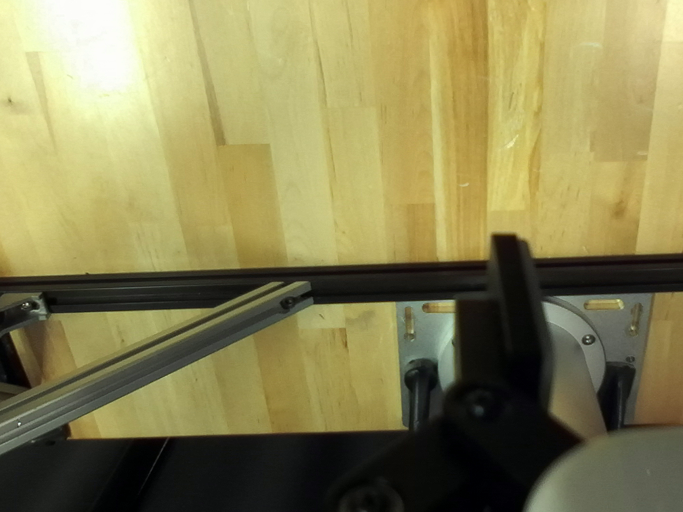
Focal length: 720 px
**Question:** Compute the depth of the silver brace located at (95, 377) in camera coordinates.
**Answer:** 424 millimetres

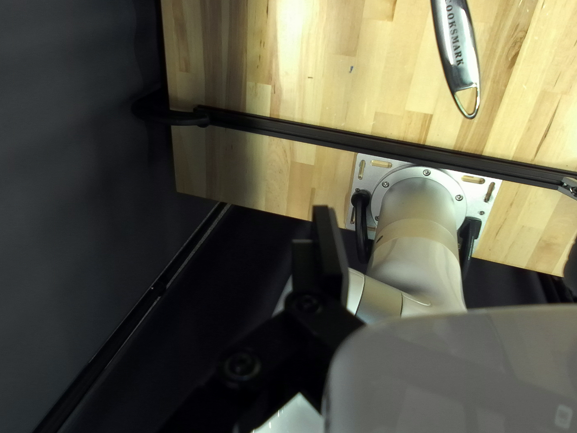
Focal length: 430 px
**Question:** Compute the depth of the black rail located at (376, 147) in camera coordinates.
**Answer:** 561 millimetres

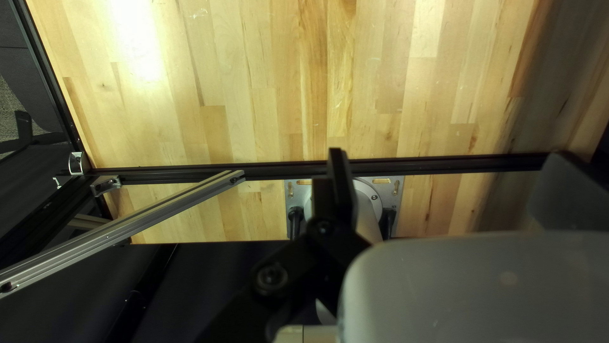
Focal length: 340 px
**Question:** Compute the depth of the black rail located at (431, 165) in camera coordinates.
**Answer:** 504 millimetres

